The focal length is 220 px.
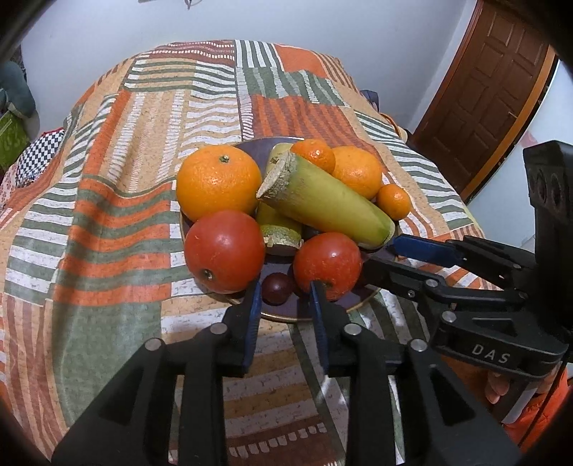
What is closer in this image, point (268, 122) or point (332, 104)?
point (268, 122)

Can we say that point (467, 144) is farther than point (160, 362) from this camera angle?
Yes

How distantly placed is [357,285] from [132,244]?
0.593 feet

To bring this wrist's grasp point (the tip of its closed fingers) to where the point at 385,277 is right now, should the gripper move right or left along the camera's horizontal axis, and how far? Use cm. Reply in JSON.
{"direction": "right", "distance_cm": 6.0}

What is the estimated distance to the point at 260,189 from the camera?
133 millimetres

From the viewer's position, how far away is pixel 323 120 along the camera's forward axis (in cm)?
31.3

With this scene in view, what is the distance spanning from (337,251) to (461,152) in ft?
6.526

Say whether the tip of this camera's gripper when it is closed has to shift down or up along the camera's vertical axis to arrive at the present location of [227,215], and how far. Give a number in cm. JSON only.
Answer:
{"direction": "up", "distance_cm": 4.3}

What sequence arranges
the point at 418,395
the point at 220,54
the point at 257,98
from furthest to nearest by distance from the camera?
1. the point at 220,54
2. the point at 257,98
3. the point at 418,395

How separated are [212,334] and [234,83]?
38.3 centimetres

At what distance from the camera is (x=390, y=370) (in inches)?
2.45

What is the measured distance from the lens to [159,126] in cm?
22.7

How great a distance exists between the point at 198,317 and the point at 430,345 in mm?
133

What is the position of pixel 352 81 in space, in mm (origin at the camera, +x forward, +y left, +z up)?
(471, -172, 399)

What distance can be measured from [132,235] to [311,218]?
146 millimetres

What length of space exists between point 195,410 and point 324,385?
0.329ft

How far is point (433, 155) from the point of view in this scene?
5.282 feet

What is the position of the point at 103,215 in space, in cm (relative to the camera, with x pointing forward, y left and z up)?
(14.5, 16.5, 1.4)

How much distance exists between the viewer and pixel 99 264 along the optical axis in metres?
0.129

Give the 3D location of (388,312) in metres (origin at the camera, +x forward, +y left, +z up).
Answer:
(0.149, -0.077, -0.063)

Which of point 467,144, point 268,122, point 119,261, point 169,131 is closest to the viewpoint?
point 119,261

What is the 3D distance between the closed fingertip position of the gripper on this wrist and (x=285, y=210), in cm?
4.8

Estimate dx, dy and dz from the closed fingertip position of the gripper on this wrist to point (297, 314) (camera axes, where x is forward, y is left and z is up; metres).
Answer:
(0.003, -0.006, -0.019)

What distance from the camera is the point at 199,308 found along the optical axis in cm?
13.2

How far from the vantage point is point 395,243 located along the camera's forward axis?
0.526 ft

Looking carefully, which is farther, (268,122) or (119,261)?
(268,122)

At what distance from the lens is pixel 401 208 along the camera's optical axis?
17.2 centimetres
